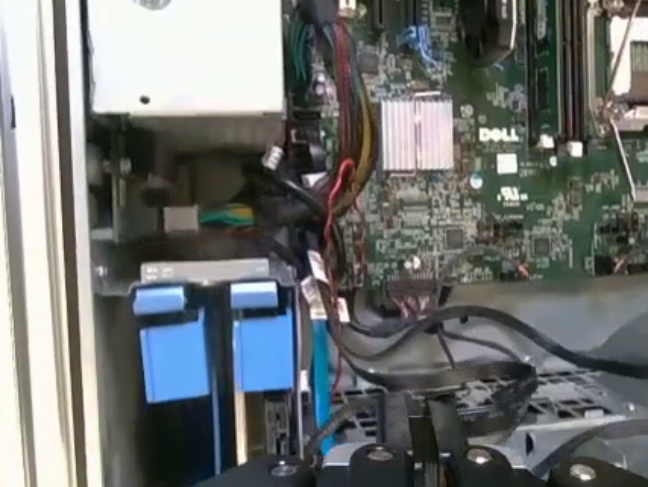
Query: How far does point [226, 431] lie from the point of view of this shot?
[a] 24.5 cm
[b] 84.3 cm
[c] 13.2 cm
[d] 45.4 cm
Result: [a]
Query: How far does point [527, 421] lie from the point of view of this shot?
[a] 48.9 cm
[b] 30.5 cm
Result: [b]
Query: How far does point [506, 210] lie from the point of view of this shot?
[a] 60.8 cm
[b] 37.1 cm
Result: [b]
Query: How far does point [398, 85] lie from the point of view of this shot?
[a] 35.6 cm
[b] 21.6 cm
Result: [a]
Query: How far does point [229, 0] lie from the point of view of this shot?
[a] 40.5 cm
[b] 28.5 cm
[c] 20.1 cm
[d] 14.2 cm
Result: [c]
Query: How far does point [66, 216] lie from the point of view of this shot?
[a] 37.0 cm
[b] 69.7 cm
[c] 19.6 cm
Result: [c]
